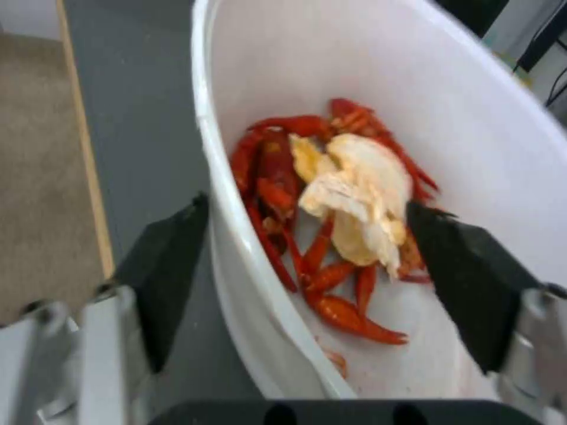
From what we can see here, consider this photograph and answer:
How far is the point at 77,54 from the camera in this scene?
0.676 ft

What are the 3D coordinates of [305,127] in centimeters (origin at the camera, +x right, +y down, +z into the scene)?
(1.5, -4.6, 20.9)

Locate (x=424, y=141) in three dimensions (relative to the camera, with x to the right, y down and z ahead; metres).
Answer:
(0.110, -0.040, 0.221)

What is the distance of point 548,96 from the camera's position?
51.58 inches

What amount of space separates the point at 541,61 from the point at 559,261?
4.715ft

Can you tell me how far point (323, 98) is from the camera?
22.8cm

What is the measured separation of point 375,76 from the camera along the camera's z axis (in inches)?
8.72

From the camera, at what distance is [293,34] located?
0.20 meters

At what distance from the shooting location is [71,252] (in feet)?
2.70

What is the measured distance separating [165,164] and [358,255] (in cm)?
13.7

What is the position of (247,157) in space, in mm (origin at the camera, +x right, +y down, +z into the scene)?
(-24, -26, 184)

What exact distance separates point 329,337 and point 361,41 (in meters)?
0.16

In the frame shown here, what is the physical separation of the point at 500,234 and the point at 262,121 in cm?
17.1

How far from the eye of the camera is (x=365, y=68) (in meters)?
0.22

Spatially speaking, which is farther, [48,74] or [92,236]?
[48,74]

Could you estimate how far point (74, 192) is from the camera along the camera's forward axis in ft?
2.97

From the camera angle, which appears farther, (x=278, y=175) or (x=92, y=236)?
(x=92, y=236)

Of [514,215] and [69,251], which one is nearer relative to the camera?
[514,215]

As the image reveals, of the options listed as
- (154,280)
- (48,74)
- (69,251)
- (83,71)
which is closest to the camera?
(154,280)

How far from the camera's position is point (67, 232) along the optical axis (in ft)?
2.77

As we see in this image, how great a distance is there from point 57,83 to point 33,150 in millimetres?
270

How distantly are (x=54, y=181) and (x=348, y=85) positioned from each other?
1.03 meters

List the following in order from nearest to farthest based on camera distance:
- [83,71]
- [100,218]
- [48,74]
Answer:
[100,218] < [83,71] < [48,74]
